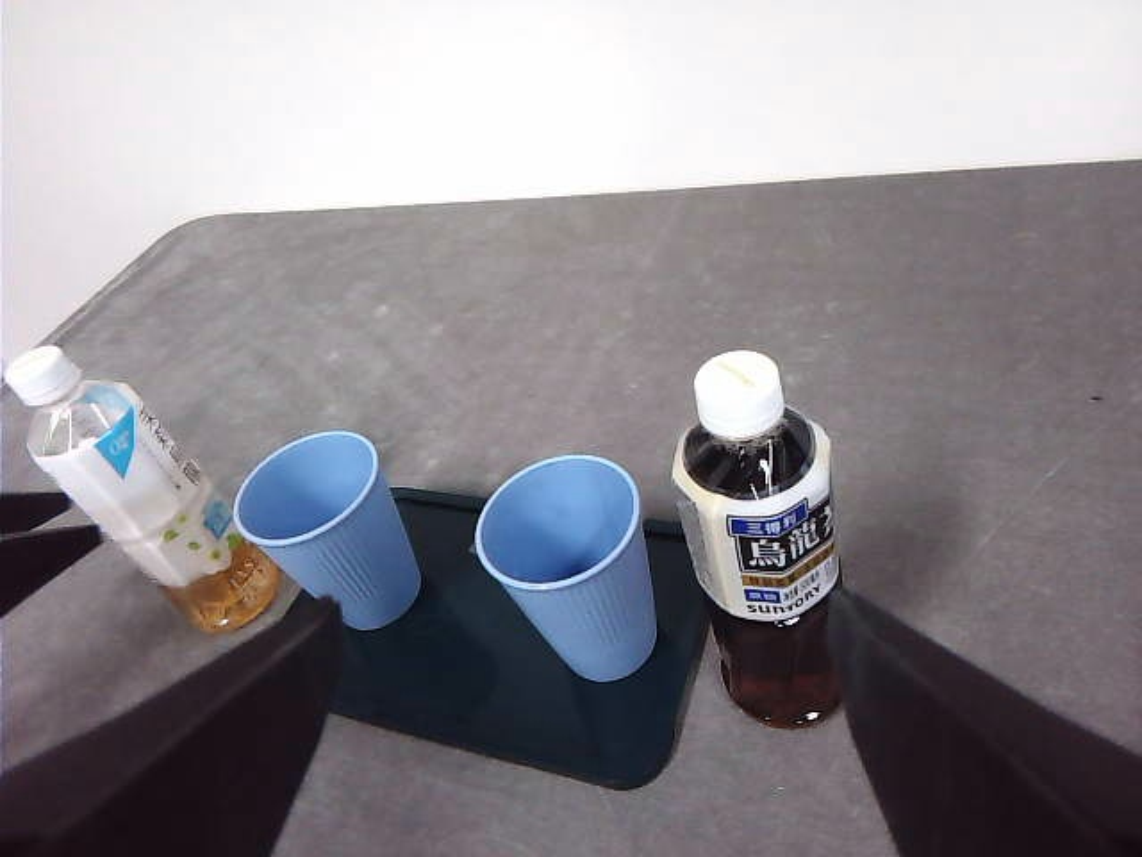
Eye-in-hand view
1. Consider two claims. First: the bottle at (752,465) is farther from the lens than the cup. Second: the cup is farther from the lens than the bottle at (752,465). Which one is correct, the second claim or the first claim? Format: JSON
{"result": "the second claim"}
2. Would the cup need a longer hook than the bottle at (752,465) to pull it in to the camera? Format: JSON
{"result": "yes"}
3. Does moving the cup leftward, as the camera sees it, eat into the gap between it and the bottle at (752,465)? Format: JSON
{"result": "no"}
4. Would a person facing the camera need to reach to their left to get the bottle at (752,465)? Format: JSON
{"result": "yes"}
